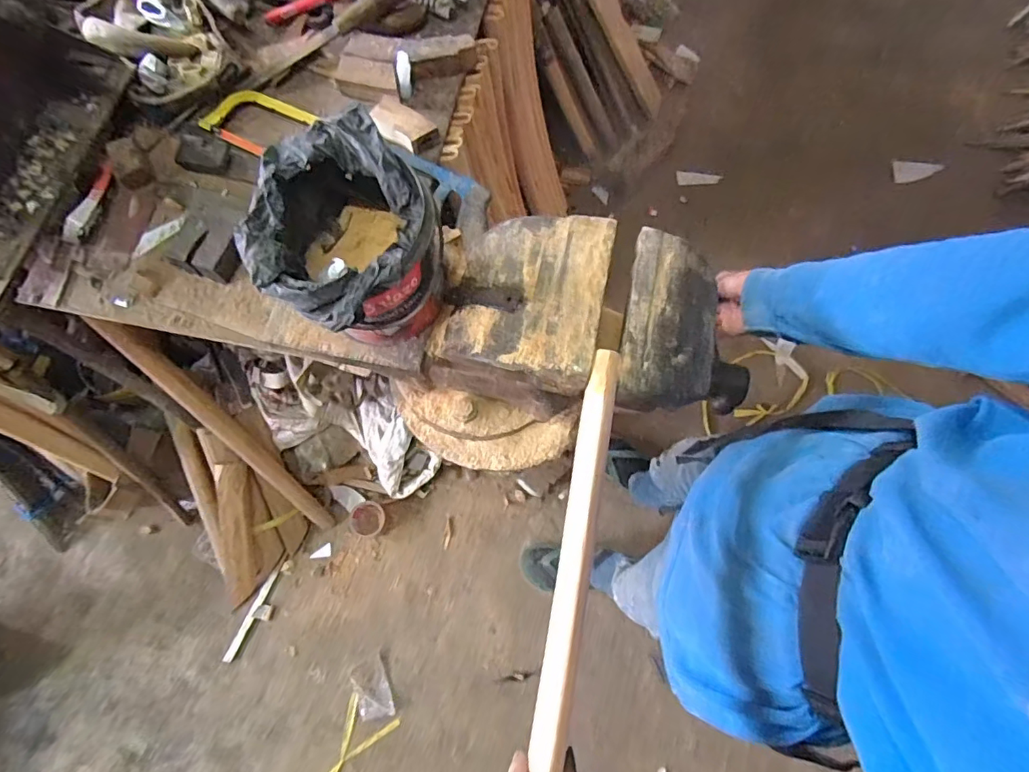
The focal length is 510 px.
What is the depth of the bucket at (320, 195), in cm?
40.9
